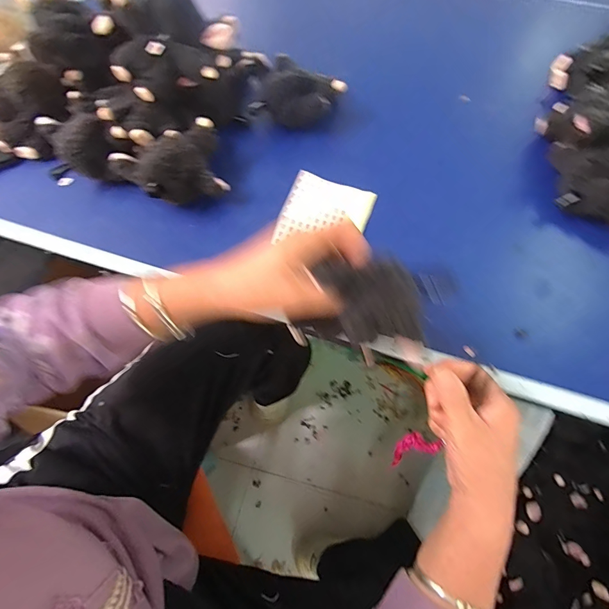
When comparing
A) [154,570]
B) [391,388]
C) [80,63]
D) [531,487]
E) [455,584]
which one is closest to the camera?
[455,584]

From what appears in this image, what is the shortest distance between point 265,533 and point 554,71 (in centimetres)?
99.8

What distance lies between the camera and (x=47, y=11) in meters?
0.43

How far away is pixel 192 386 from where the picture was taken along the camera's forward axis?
0.45 m

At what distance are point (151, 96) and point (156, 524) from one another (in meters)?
0.50

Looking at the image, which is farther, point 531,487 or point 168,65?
point 531,487

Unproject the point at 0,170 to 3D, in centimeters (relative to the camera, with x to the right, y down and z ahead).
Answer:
(-40.7, -18.0, 47.9)

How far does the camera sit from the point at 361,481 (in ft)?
2.68

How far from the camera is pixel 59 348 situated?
1.029 ft

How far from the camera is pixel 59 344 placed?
0.31 meters

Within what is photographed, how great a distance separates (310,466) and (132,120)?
0.75 metres

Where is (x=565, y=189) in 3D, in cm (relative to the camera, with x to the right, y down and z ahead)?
(32.1, -14.2, 44.2)

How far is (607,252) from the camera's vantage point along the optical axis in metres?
0.44

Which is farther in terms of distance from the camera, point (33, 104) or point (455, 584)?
point (33, 104)

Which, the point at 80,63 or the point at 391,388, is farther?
the point at 391,388

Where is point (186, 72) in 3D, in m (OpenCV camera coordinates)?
(-0.149, -0.292, 0.451)

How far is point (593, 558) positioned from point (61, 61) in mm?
1149

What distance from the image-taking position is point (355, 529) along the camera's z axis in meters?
0.78

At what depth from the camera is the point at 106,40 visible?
450 millimetres

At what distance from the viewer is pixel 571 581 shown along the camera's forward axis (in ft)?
2.11

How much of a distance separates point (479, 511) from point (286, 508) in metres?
0.60

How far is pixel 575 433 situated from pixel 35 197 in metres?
0.98

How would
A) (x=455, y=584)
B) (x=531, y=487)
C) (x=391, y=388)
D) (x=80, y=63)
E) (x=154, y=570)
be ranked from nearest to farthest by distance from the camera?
(x=455, y=584) < (x=154, y=570) < (x=80, y=63) < (x=531, y=487) < (x=391, y=388)
